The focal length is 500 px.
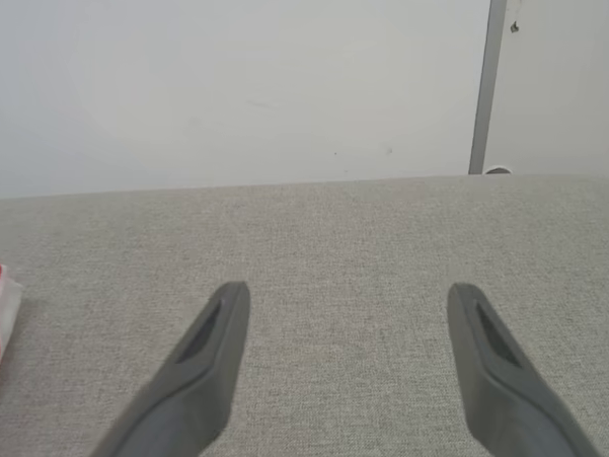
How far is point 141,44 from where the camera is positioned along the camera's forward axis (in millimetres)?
524

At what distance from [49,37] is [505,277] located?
19.37 inches

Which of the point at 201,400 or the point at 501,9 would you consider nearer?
the point at 201,400

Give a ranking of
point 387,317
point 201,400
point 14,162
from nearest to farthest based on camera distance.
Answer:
point 201,400 < point 387,317 < point 14,162

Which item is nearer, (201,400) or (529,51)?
(201,400)

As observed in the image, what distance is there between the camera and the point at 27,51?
527mm

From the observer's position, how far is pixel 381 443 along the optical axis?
19.3cm

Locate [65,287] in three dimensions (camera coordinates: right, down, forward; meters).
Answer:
(-0.133, 0.033, 0.287)

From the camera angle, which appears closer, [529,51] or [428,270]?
[428,270]

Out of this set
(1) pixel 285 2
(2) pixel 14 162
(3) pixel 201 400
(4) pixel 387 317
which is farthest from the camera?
(2) pixel 14 162

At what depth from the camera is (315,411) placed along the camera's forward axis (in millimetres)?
207

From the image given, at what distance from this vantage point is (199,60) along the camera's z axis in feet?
1.75

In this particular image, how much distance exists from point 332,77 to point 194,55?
14.5 centimetres

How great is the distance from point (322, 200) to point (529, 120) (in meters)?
0.39

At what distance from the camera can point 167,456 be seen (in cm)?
7.2

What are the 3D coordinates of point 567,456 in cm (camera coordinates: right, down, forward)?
(3.6, 3.1, 6.4)

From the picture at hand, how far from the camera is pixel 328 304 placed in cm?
26.3

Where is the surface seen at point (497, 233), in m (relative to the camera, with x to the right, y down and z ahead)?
(0.128, 0.003, 0.323)

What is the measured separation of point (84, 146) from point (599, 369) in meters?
0.55

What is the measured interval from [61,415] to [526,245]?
0.27m

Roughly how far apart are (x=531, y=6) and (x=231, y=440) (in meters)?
0.58

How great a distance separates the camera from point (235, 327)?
0.10 metres

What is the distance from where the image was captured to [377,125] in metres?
0.57
